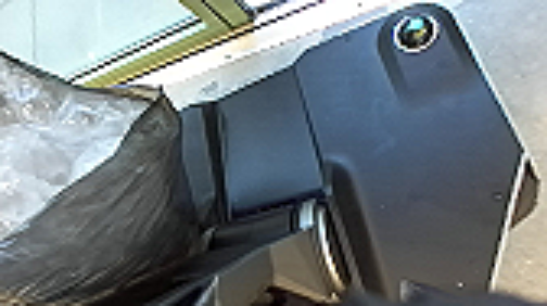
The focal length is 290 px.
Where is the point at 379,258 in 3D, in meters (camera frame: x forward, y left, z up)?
(0.363, -0.132, -0.132)

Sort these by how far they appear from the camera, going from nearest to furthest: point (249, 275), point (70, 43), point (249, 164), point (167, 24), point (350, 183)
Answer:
point (249, 275) → point (350, 183) → point (249, 164) → point (167, 24) → point (70, 43)

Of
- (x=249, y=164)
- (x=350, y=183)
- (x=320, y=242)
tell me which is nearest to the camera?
(x=320, y=242)

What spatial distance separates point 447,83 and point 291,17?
1.641 ft

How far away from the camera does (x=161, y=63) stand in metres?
0.96

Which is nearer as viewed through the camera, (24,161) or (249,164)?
(24,161)

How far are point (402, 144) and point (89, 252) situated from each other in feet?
1.20

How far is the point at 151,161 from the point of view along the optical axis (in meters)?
0.26

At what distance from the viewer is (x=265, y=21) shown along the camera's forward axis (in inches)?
31.31

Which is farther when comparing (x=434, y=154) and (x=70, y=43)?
(x=70, y=43)

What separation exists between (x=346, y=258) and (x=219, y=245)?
163mm

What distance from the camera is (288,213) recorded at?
363 mm

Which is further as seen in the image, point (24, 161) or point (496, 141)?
point (496, 141)

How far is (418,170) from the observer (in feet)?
1.23

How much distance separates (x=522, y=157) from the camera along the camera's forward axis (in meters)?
0.33

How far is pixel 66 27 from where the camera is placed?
3.761 ft

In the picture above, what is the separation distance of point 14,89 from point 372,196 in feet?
1.26

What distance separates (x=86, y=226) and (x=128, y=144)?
74 millimetres

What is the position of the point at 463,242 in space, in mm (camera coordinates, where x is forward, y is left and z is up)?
(339, -221, -104)

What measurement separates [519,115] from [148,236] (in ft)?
2.18

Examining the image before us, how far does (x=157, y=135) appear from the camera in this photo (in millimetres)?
260

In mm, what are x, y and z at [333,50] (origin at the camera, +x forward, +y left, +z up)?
(461, -96, 161)

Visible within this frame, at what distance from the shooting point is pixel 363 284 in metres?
0.36
